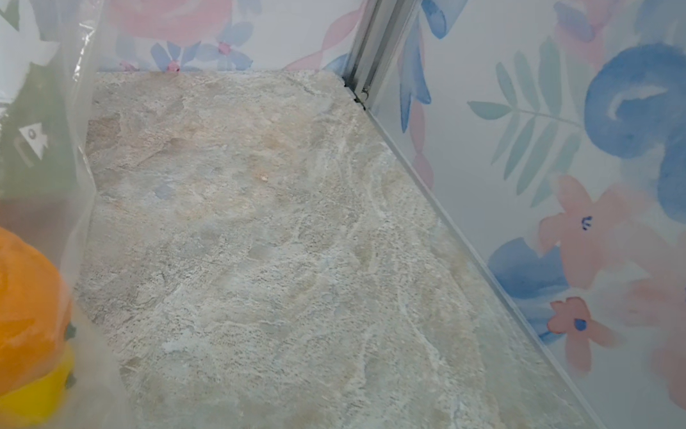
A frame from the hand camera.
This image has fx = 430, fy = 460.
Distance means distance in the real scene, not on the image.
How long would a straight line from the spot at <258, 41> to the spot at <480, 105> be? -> Approx. 8.9 in.
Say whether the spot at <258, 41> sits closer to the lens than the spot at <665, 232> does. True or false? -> False.
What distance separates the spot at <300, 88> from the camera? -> Approx. 18.7 in.
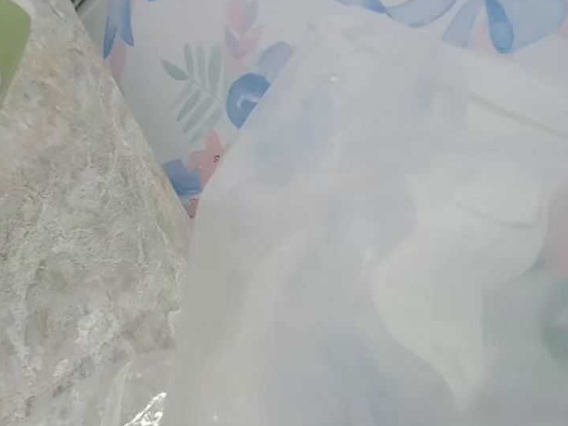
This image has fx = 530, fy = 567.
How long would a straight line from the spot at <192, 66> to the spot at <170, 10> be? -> Approx. 2.8 in.
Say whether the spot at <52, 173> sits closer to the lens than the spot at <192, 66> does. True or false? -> True.
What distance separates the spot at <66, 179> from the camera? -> Approx. 18.0 in.
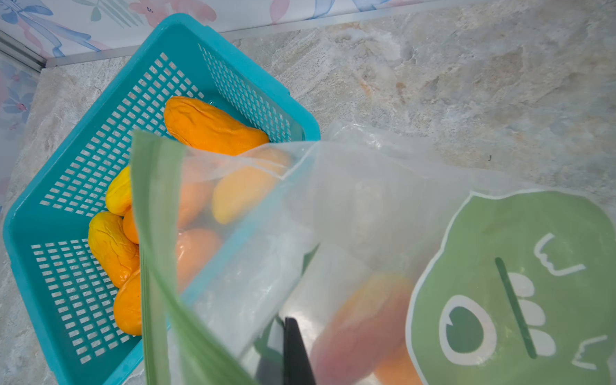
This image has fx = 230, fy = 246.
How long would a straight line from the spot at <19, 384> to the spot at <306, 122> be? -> Approx. 23.0 in.
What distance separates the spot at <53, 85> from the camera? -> Approx. 17.8 in.
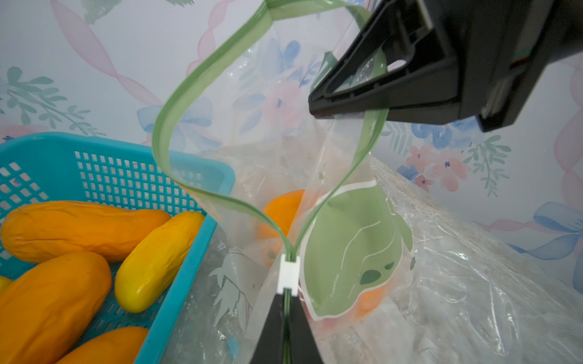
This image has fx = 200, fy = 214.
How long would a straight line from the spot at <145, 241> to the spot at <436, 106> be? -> Approx. 11.2 in.
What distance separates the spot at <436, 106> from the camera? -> Approx. 3.9 in.
